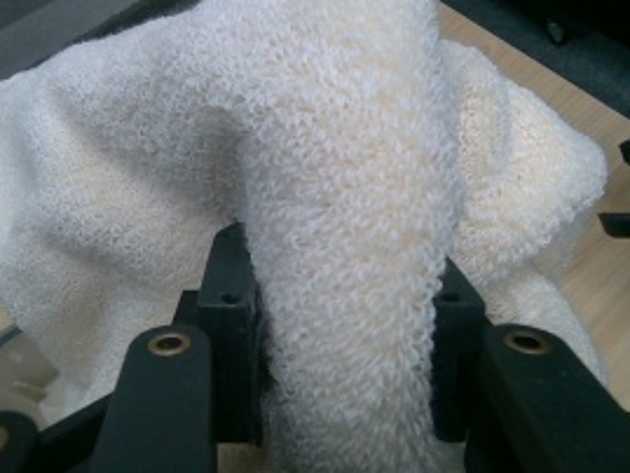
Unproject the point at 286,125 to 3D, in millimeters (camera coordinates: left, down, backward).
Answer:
(5, -18, -81)

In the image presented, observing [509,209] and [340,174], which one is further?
[509,209]

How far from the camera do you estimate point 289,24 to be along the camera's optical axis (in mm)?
83

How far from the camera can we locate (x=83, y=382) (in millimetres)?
152

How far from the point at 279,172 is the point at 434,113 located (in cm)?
2.7

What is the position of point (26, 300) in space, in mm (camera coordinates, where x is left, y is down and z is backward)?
(77, 17, -130)

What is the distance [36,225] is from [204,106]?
0.204 feet

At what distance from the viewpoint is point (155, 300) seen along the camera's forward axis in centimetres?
12.3

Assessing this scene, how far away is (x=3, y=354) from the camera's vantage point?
0.341 metres

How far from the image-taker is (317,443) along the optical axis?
0.268 feet

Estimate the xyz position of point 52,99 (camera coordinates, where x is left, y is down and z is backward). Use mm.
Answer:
(62, -32, -114)

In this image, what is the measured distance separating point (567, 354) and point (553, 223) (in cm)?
4.2

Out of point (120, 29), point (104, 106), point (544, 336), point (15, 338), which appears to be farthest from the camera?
point (120, 29)

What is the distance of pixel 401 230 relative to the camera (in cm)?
8.1

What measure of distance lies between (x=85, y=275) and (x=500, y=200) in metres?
0.098

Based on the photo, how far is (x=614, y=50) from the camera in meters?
1.416

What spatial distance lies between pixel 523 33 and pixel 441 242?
1.570 m

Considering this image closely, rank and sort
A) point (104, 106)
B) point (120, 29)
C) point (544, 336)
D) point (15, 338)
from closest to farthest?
point (544, 336) → point (104, 106) → point (15, 338) → point (120, 29)

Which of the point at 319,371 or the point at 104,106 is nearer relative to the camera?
the point at 319,371

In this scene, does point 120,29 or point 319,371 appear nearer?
point 319,371

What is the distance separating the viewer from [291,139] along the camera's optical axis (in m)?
0.081

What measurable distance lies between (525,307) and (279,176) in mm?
59

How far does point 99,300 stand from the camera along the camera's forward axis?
0.131m
